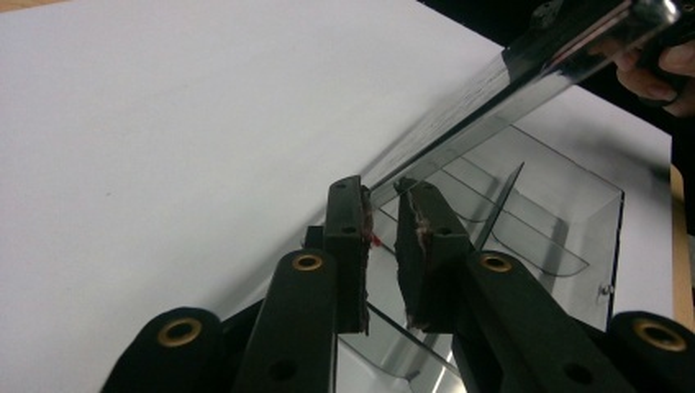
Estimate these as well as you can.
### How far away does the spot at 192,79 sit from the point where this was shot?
About 26.7cm.

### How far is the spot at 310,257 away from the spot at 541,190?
About 24.1cm.

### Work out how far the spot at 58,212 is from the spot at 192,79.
About 13.5cm.

